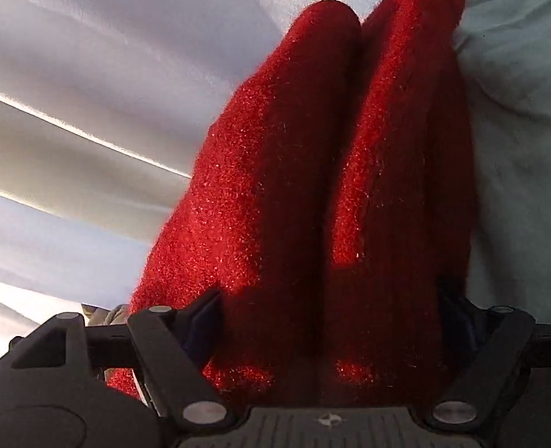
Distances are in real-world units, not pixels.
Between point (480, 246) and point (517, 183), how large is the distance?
0.026m

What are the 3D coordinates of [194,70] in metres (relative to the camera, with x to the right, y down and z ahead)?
(-0.068, -0.122, 0.321)

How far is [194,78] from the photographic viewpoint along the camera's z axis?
328mm

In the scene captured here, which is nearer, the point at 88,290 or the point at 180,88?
the point at 180,88

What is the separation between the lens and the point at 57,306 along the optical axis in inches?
31.61

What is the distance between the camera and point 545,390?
0.054 m

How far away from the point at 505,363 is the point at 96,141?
0.381m

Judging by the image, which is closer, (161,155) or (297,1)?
(297,1)

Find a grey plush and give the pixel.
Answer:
(109, 316)

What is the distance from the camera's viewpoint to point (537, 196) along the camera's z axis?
12.2cm

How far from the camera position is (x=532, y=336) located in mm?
74

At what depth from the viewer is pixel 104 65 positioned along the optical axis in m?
0.306

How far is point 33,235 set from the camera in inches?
21.32

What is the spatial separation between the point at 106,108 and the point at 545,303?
1.147 ft

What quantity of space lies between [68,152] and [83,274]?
308mm

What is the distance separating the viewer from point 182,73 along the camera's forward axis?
0.322 meters

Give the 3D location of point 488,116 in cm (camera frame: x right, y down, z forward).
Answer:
(8.4, -4.2, 14.9)

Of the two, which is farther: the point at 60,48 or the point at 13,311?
the point at 13,311
